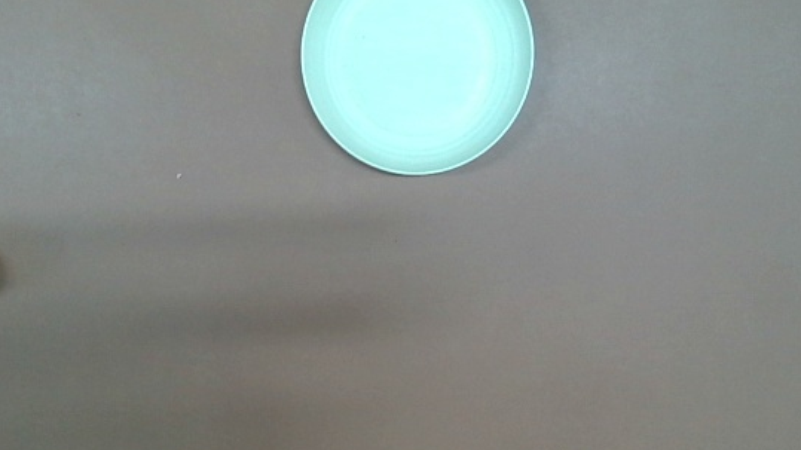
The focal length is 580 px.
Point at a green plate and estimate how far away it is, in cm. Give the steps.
Position in the image: (419, 33)
Opposite edges: (302, 54), (532, 54)
Size in the image = 532 - 302 = 230 px
Real size ~ 22.4 cm
Depth = focal length * real size / size in the image = 580 * 22.4 / 230 = 56.5 cm
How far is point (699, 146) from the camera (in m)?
0.58
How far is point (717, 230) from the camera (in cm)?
59.7
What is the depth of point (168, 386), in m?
0.66
